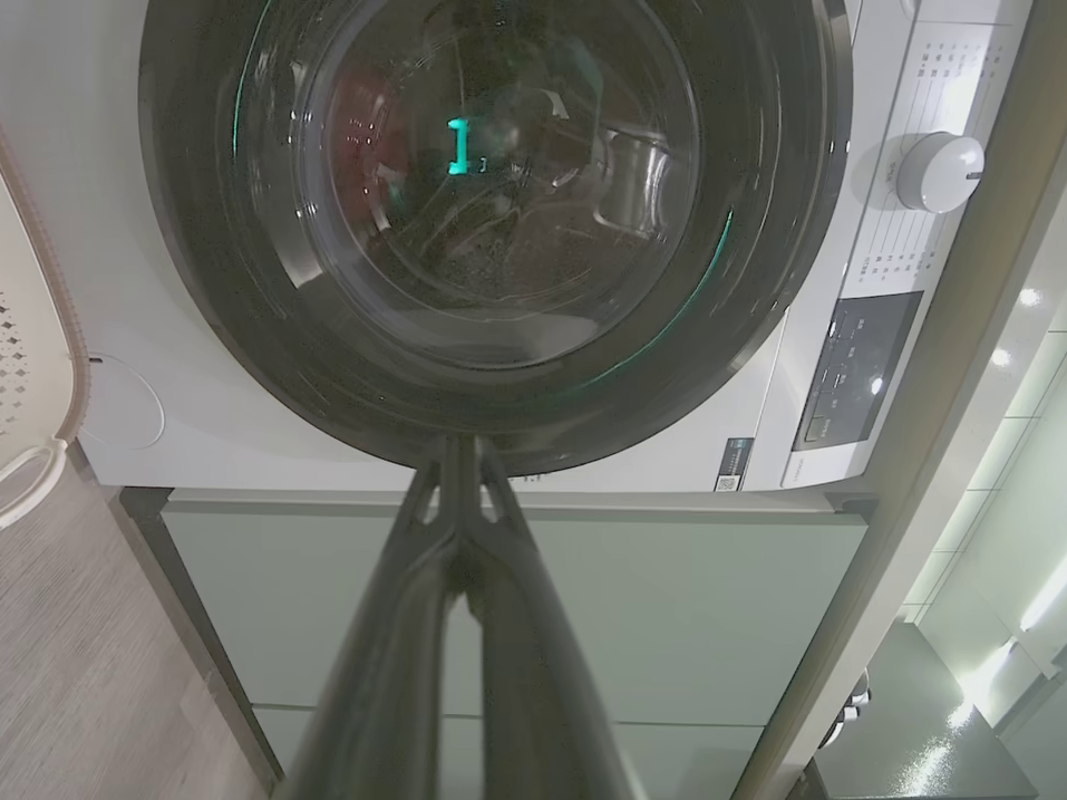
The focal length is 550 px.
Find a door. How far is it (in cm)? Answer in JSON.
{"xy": [766, 223], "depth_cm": 38.9}
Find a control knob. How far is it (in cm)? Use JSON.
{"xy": [933, 170], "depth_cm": 37.9}
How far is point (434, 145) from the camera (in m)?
0.425
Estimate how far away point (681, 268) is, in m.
0.429
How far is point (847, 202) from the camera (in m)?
0.404
